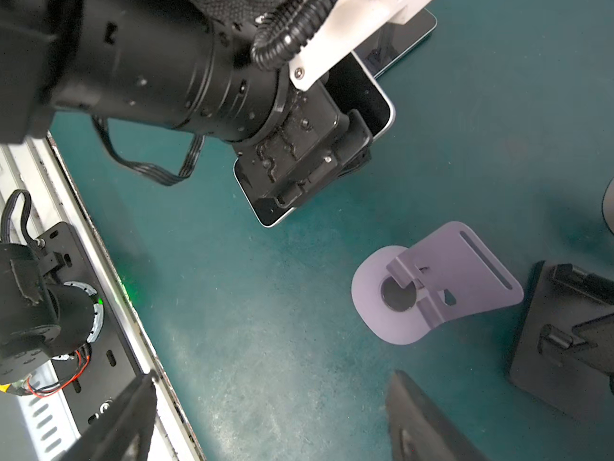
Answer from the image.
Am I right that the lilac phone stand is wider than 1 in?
Yep
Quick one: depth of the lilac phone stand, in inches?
9.8 in
